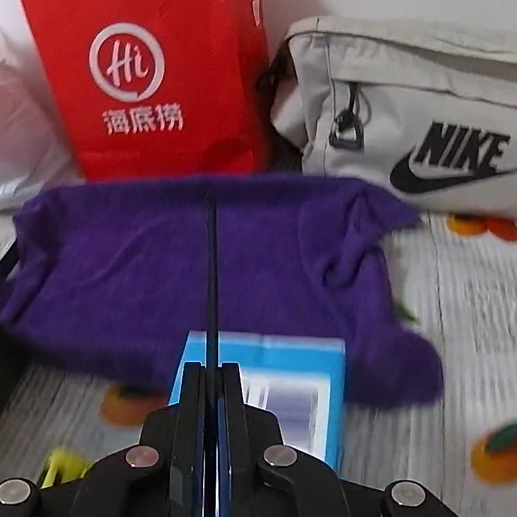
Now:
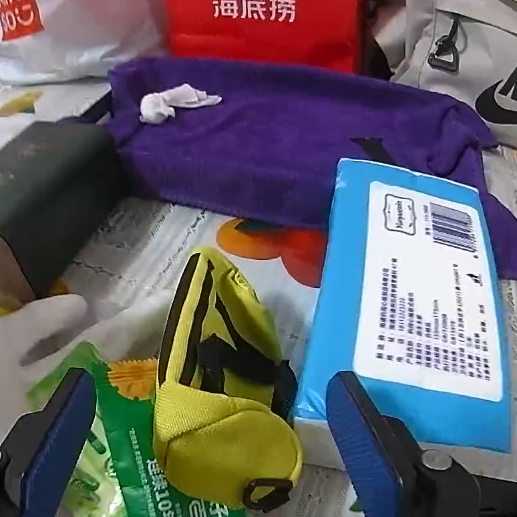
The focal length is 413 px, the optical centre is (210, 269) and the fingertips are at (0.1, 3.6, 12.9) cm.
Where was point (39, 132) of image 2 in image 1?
out of view
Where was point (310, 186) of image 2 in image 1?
[170, 355]
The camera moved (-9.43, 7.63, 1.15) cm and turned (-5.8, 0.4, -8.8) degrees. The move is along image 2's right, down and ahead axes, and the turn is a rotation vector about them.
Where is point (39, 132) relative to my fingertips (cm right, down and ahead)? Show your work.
In image 1: out of view, so can't triangulate
Estimated depth ~ 26.2 cm
Right of the camera ~ -12.1 cm
Down from the camera ~ -9.7 cm
From the fingertips = (right, down, depth) - fingertips = (-12.1, -9.7, 26.2) - (0.1, 3.6, 12.9) = (-12.2, -13.3, 13.3) cm
Between the fingers? no
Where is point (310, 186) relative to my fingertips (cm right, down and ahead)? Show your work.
In image 1: (170, 355)
Lens distortion: small
Corrected for the turn = (170, 355) rotated by (5.8, -0.4, 8.8) degrees = (158, 305)
Shift in x = 158 - 310 = -152 px
Pixels from centre = 158 - 210 = -52 px
Depth = (focal length * move right - pixels from centre * move ahead) / shift = (413 * (-9.43) - (-52) * 1.15) / (-152) = (-3894.59 - (-59.8)) / (-152) = -3834.79 / (-152) = 25.2 cm
Right of the camera ~ 6.3 cm
Down from the camera ~ -5.3 cm
From the fingertips = (right, down, depth) - fingertips = (6.3, -5.3, 25.2) - (0.1, 3.6, 12.9) = (6.2, -8.9, 12.3) cm
Between the fingers? no
